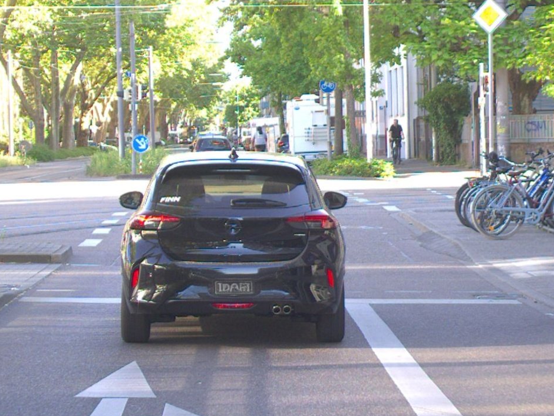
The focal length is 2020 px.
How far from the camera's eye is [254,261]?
14423 mm

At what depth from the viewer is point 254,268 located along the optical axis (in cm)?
1433

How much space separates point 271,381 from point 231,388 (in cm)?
46

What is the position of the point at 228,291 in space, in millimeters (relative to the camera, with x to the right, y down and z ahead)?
(-337, 589, 14301)

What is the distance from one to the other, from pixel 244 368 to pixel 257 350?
1.02 m

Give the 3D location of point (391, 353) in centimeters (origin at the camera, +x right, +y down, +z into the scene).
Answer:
(84, 106, 1489)

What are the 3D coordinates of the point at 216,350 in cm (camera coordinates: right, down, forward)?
(-45, 106, 1518)

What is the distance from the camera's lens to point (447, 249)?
27440 mm

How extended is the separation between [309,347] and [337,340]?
602 millimetres

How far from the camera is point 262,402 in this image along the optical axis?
39.7 ft

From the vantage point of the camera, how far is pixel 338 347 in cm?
1492

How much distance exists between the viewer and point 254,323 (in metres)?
14.3

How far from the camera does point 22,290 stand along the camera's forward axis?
20633mm

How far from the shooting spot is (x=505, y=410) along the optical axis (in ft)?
39.0

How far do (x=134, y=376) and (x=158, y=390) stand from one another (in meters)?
0.80

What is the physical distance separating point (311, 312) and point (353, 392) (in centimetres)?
198

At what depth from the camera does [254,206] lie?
14503mm
